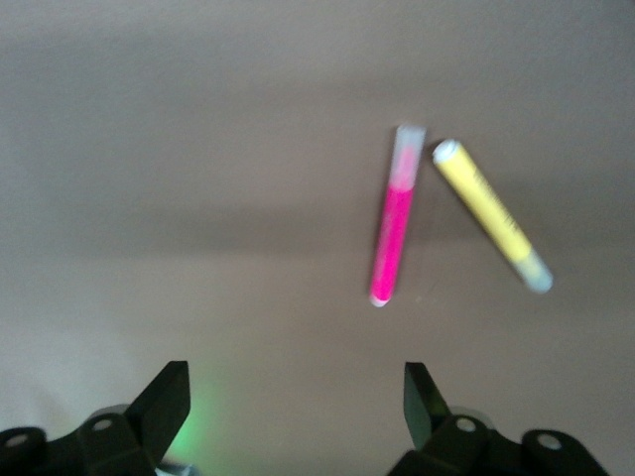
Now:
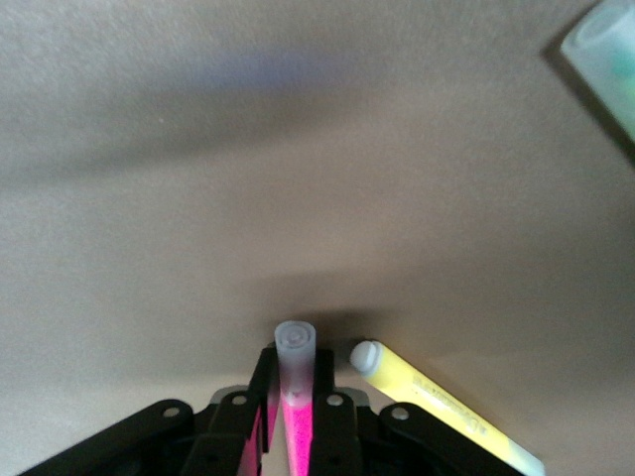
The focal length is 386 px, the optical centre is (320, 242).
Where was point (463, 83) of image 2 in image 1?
out of view
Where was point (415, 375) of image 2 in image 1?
[475, 172]
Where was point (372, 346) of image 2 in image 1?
[451, 143]
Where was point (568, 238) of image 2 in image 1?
[594, 62]
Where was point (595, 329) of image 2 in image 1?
[604, 146]
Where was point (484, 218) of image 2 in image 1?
[541, 42]
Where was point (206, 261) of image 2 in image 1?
[353, 63]
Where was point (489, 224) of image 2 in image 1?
[544, 47]
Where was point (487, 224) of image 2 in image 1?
[542, 47]
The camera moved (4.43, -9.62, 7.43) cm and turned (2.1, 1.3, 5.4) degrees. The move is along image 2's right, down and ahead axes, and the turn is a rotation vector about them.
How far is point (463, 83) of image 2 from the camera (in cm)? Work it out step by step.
Same point in image 1: out of view, so can't triangulate
Depth: about 10.1 cm
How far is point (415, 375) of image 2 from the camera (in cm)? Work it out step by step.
Same point in image 1: (475, 172)
Lens distortion: small
With the camera's turn undone = (475, 172) rotated by (-2.1, -1.3, -5.4) degrees = (457, 173)
Disparity in y = 173 - 375 = -202 px
Pixels from centre = 173 - 242 = -69 px
Depth = (focal length * move down - pixels from centre * move ahead) / disparity = (386 * (-9.62) - (-69) * 7.43) / (-202) = (-3713.32 - (-512.67)) / (-202) = -3200.65 / (-202) = 15.8 cm
